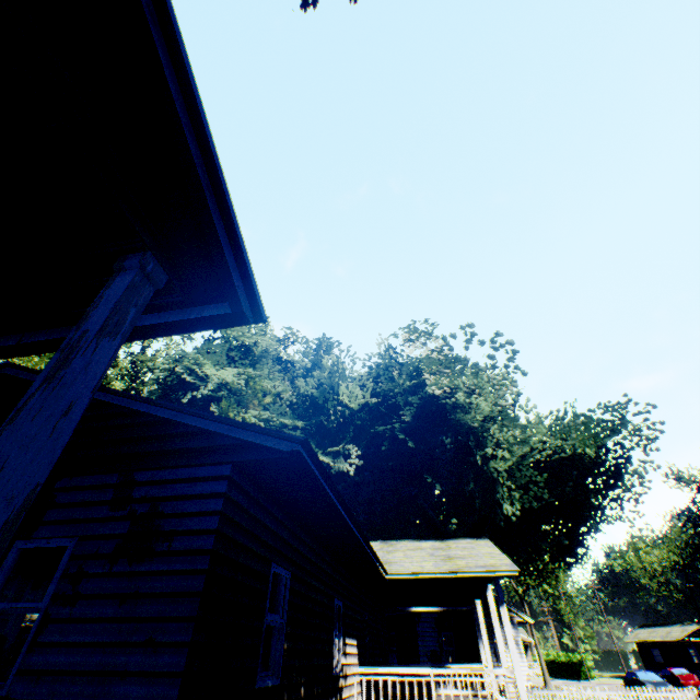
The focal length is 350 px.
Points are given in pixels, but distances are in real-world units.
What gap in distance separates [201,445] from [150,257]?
3.86m

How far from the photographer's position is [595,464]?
19969 mm

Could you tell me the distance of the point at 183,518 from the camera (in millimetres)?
4828

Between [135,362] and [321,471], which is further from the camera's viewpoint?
[135,362]

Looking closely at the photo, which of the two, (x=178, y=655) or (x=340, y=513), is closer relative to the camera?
(x=178, y=655)

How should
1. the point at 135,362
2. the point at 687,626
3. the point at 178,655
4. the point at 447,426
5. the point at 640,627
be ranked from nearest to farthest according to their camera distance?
1. the point at 178,655
2. the point at 447,426
3. the point at 135,362
4. the point at 687,626
5. the point at 640,627

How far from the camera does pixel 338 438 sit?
72.5 feet

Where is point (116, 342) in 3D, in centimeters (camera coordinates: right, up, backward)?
(-143, 4, -214)

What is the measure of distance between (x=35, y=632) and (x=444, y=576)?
36.5 feet

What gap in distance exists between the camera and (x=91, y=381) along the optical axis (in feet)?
6.36

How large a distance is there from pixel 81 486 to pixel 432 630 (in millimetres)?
24937

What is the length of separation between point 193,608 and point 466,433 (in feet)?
55.7

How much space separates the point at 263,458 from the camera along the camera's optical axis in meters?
5.20

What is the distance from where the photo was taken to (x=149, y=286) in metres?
2.49

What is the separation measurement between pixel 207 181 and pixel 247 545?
17.0 ft

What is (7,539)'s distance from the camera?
1457 mm

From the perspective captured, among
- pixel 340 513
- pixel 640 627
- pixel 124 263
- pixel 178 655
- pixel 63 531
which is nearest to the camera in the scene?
pixel 124 263

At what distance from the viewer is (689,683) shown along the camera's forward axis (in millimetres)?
34469

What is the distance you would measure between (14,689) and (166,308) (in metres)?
4.80

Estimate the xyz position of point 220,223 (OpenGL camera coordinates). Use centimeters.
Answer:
(-94, 92, -254)

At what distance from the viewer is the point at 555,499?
2000 cm

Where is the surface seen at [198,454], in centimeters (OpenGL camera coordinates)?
(-236, -163, -546)

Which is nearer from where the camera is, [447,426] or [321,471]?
[321,471]
